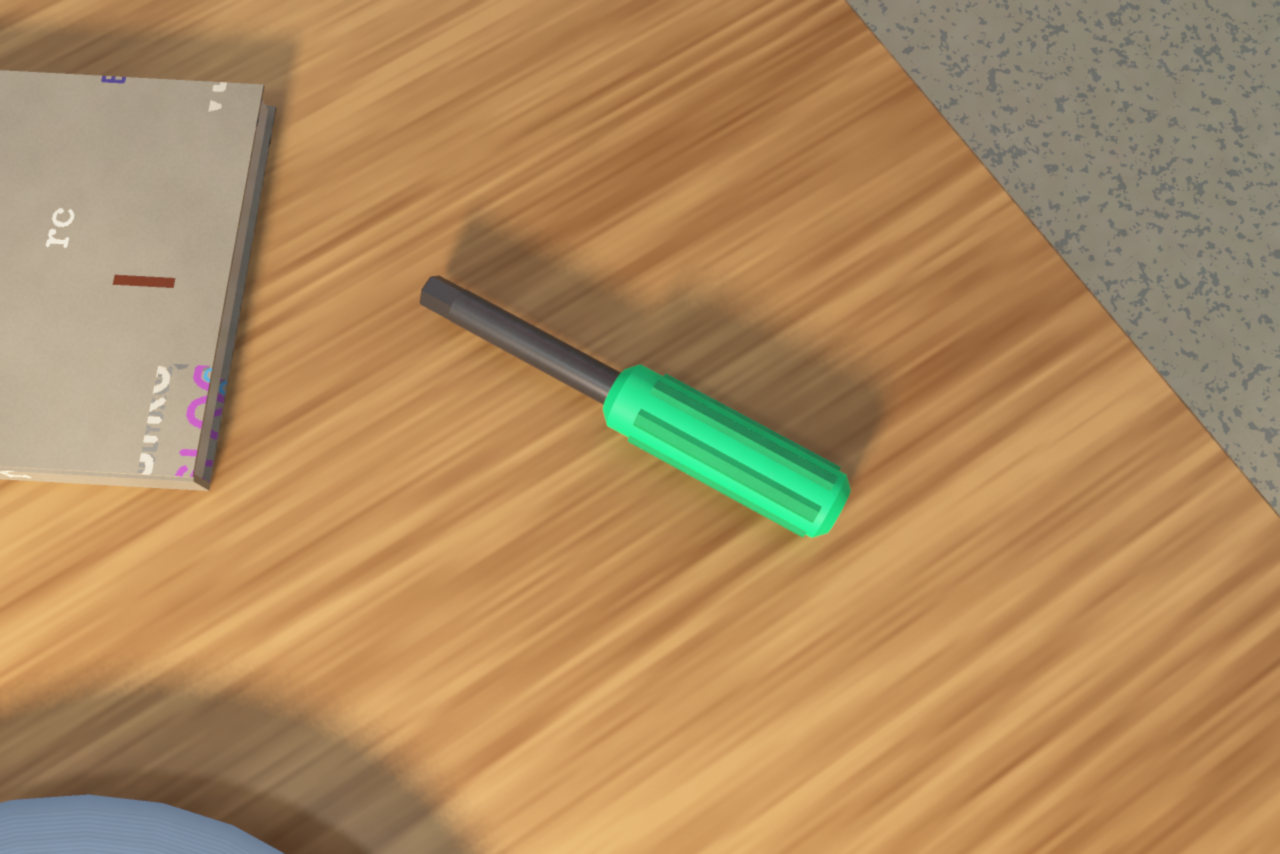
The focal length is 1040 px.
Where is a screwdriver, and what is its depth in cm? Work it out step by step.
Location: (669, 419)
Endpoints: (424, 285), (840, 512)
Size in the image = sqrt((840 - 424)^2 + (512 - 285)^2) = 474 px
Physical size: about 12.7 cm
Distance = focal length * physical size / size in the image = 1040 * 12.7 / 474 = 27.9 cm
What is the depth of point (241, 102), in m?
0.304
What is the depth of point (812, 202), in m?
0.310
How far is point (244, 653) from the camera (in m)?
0.271
